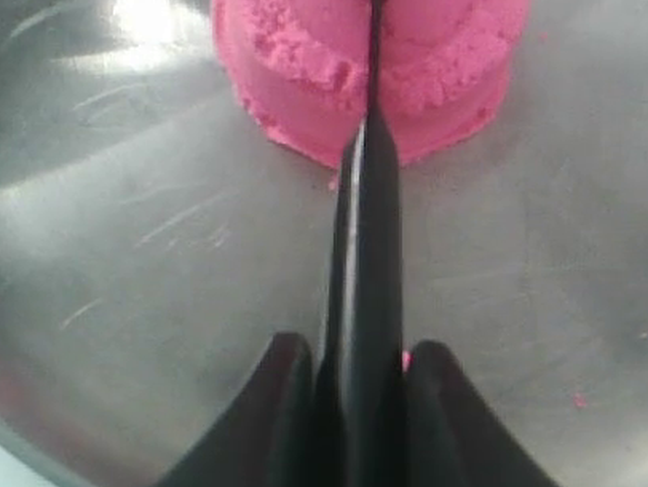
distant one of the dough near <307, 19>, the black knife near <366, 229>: dough
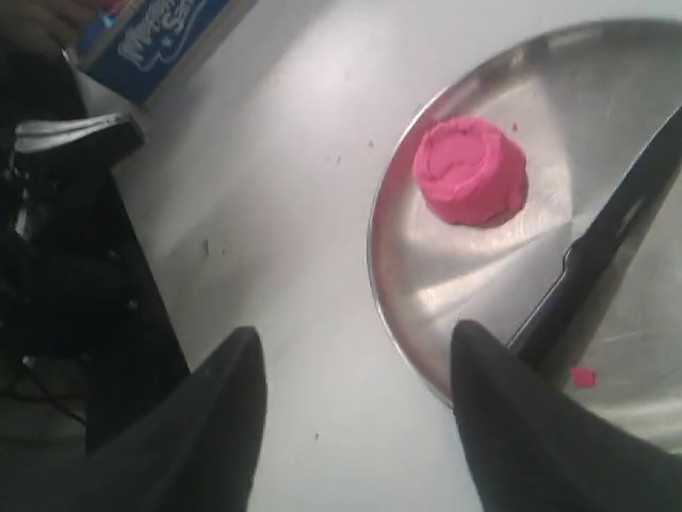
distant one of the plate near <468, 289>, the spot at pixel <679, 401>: plate near <468, 289>
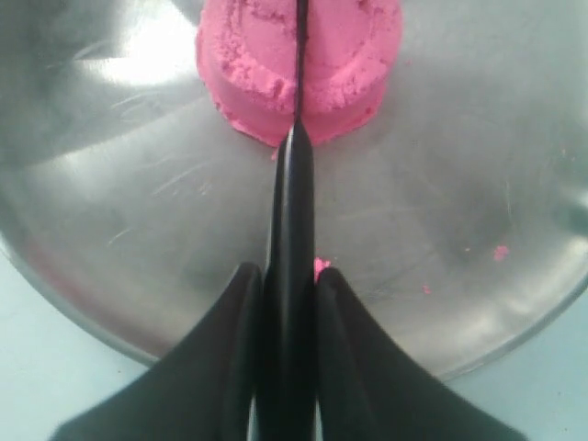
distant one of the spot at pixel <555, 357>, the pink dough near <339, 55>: spot at pixel <555, 357>
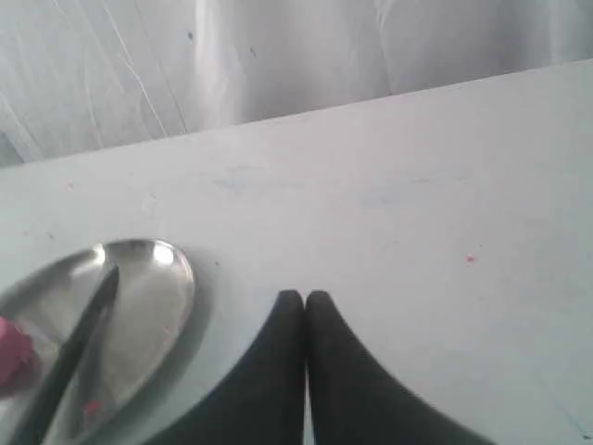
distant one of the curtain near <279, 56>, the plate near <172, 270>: curtain
